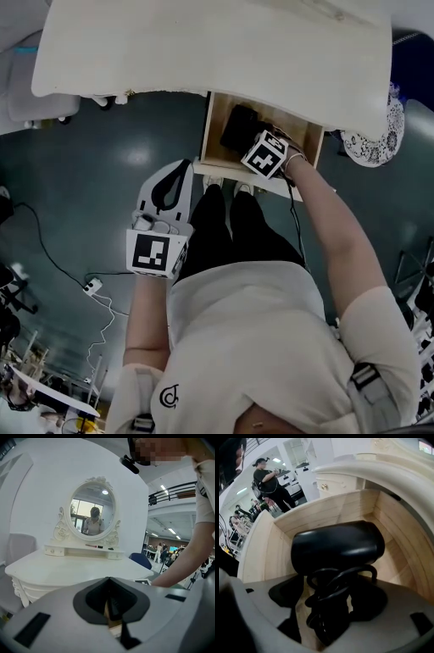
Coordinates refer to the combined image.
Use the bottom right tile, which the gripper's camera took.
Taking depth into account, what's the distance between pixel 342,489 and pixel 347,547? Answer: Straight line: 236 mm.
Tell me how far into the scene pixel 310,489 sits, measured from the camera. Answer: It's 743 mm away.
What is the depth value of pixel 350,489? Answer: Its depth is about 155 mm.
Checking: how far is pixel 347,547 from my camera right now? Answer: Estimated at 69 mm.
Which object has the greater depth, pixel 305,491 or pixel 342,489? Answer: Pixel 305,491 is the more distant one.
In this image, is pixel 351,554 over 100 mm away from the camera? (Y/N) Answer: N
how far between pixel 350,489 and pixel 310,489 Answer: Around 928 mm, point to point.
